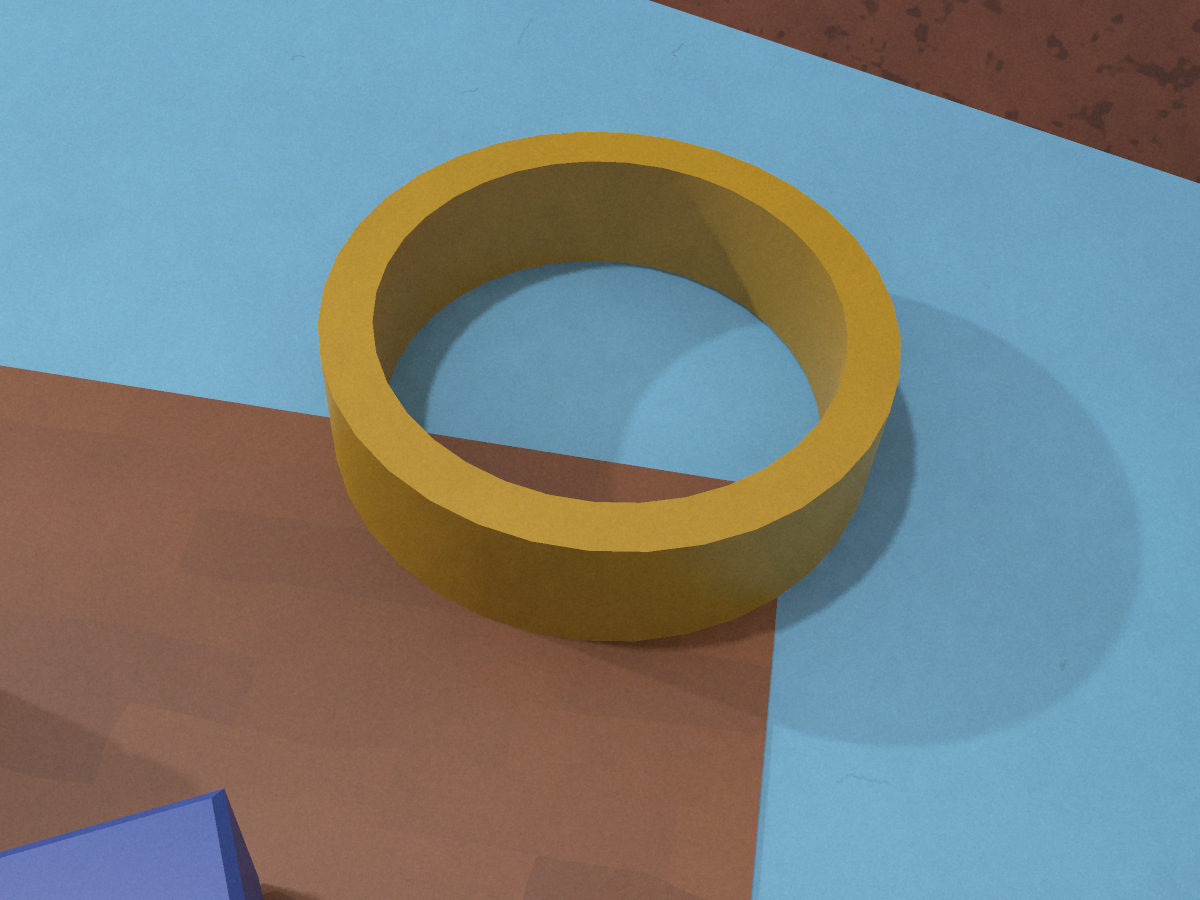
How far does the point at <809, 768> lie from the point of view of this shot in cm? 19 cm.
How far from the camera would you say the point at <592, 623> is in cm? 20 cm.
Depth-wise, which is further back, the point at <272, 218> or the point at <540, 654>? The point at <272, 218>.
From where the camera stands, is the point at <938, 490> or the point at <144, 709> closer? The point at <144, 709>.
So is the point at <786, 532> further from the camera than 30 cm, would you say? No.
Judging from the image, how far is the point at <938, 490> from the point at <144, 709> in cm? 13 cm.
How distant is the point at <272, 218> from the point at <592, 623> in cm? 11 cm.
